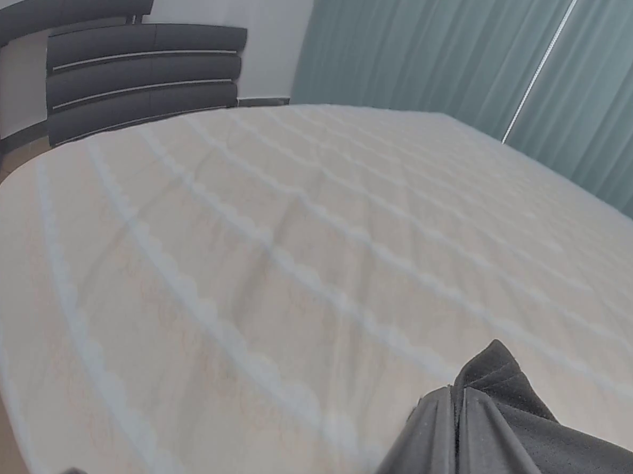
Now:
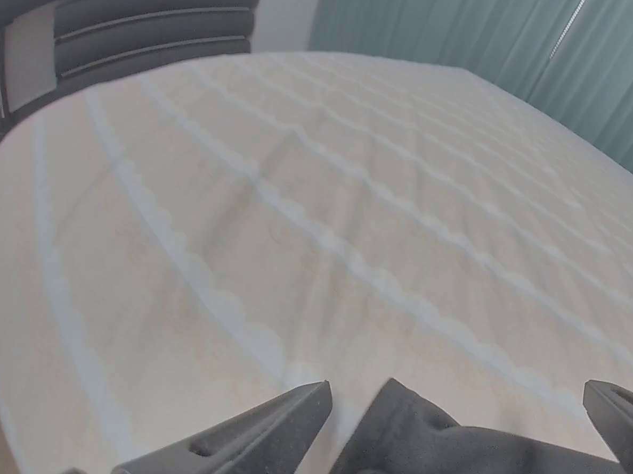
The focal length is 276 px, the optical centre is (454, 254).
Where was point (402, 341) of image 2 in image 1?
[416, 388]
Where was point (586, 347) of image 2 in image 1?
[572, 379]
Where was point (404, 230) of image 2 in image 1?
[407, 288]
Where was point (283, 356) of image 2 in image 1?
[318, 408]
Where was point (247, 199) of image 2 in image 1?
[265, 266]
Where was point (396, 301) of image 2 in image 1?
[407, 354]
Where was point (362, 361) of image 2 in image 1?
[384, 407]
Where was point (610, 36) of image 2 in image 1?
[581, 73]
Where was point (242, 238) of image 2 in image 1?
[266, 304]
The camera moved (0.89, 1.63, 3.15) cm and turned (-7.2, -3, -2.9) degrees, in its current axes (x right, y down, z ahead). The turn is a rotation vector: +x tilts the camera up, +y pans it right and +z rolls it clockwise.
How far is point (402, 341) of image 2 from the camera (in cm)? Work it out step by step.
Same point in image 1: (416, 388)
Lens distortion: too large to triangulate
Depth ≈ 14.7 cm
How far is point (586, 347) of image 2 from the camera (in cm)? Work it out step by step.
Same point in image 1: (572, 379)
Lens distortion: too large to triangulate
Depth ≈ 20.0 cm
